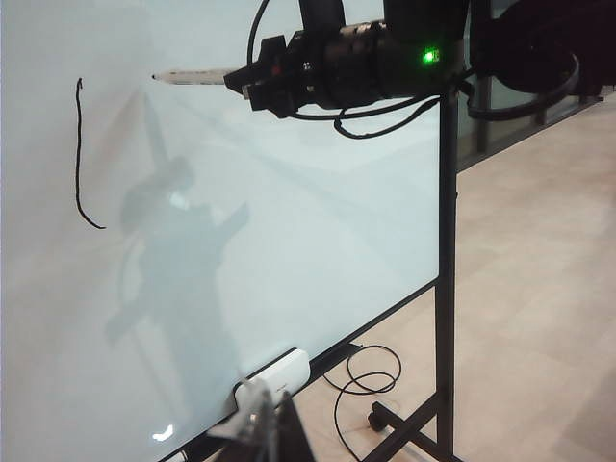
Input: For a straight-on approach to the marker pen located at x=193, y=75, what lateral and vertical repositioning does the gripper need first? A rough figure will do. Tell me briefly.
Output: About 11 cm left and 1 cm up.
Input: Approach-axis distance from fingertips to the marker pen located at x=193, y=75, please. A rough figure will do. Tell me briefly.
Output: It's 39 cm.
